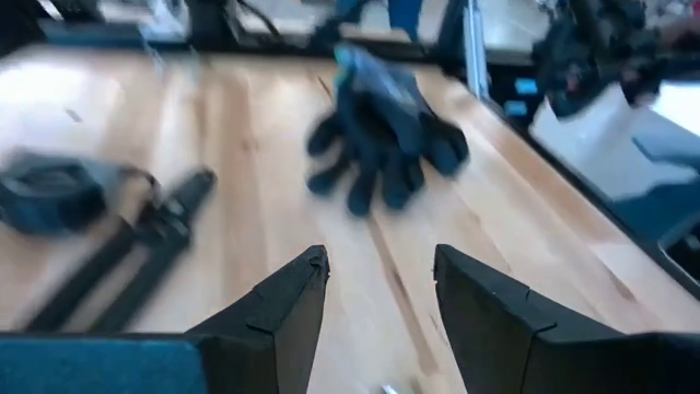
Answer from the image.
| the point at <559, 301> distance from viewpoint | 25.2 centimetres |
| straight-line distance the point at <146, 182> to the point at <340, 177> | 15.7 centimetres |
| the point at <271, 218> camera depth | 27.0 centimetres |
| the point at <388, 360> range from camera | 20.1 centimetres |
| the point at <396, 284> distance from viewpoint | 24.2 centimetres |
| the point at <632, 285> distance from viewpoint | 27.6 centimetres |
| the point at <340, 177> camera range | 31.1 centimetres |
